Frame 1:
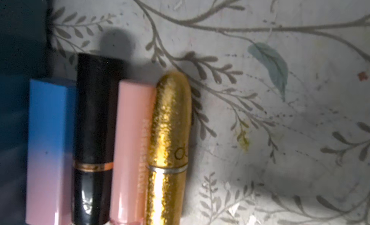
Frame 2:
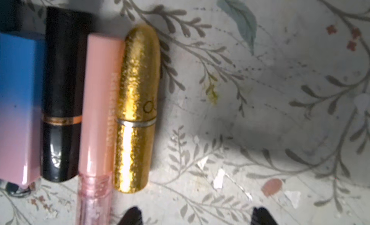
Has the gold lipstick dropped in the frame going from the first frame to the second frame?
No.
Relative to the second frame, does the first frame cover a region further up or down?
Up.
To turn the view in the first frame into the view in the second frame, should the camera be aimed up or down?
Down.
